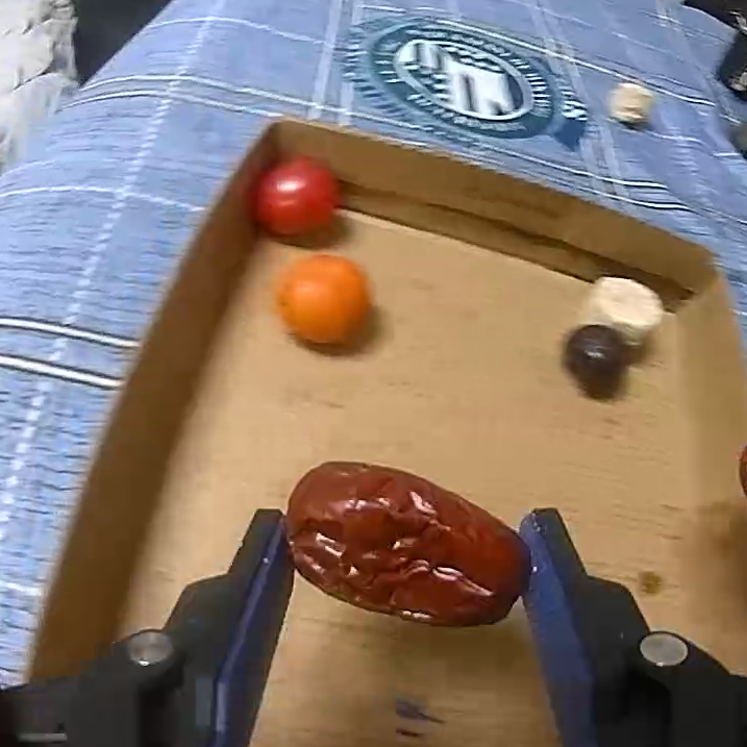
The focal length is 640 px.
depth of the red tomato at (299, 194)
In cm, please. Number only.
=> 22.8
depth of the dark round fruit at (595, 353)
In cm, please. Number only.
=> 22.6
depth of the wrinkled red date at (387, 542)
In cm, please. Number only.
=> 10.3
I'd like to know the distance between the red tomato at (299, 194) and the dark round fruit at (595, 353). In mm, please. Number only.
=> 123
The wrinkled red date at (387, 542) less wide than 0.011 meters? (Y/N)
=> N
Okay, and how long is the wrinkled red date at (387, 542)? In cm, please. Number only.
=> 4.2
